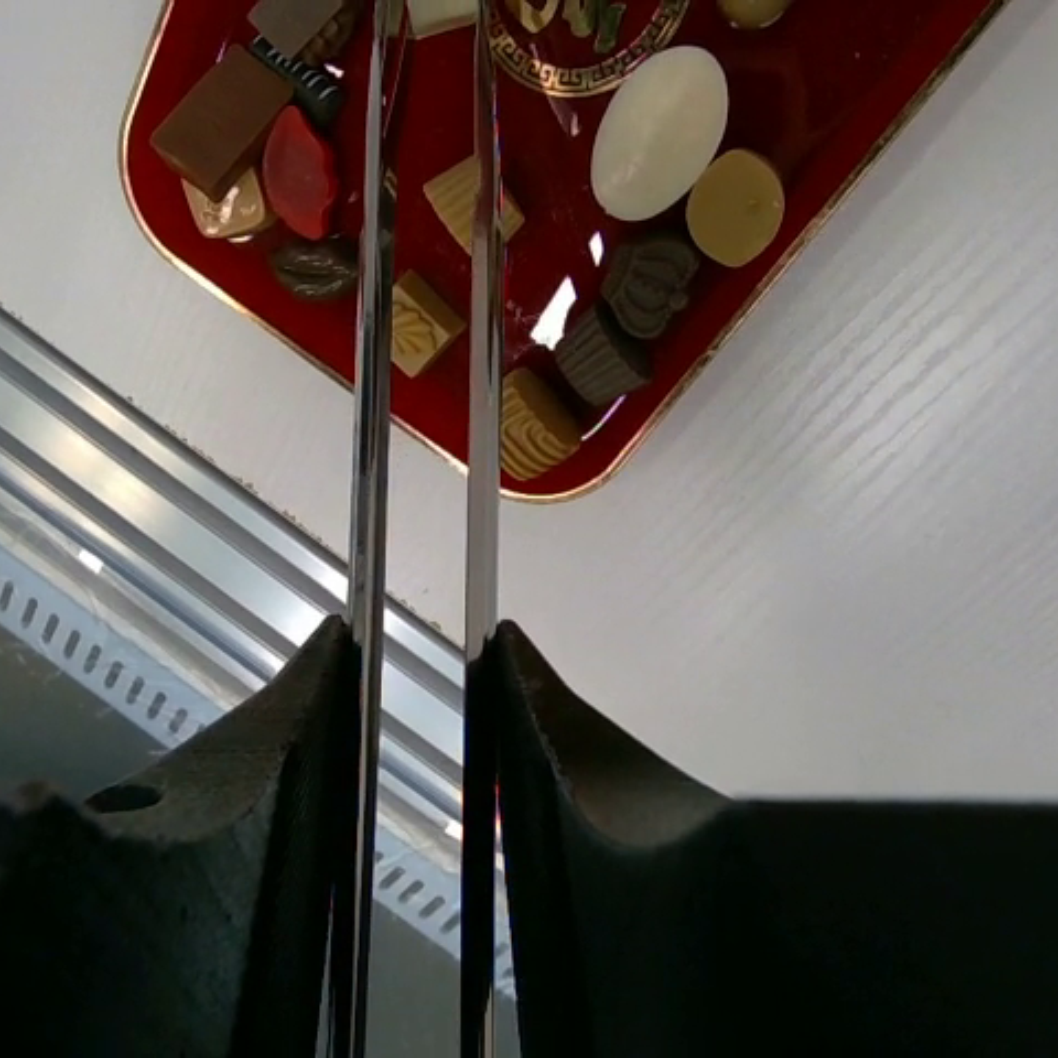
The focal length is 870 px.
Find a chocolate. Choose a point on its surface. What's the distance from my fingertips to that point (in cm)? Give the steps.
Where the fingertips would meet: at (421, 632), depth ≈ 14.9 cm
Chocolate: at (210, 137), depth ≈ 22.4 cm
Ahead = object depth - fingertip depth = 22.4 - 14.9 = 7.5 cm
Right of the fingertips ≈ -5.6 cm
Down from the fingertips ≈ -12.0 cm
Straight-line distance = √(ahead² + right² + down²) = √(7.5² + (-5.6)² + (-12.0)²) = 15.2 cm
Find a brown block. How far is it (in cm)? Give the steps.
Pixel: (426, 325)
Opposite edges: (393, 306), (440, 353)
Apparent size = √((440 - 393)² + (353 - 306)²) = 66 px
Physical size ≈ 1.8 cm
Depth = focal length × physical size / apparent size = 870 × 1.8 / 66 = 23.7 cm
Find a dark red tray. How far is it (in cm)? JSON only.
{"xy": [827, 82], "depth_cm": 19.9}
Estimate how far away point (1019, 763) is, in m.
0.259
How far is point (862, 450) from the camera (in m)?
0.235
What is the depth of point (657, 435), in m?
0.250
